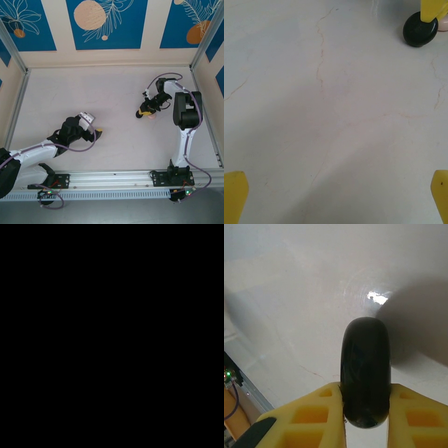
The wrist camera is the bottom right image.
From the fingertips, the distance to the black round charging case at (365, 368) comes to 2 cm.
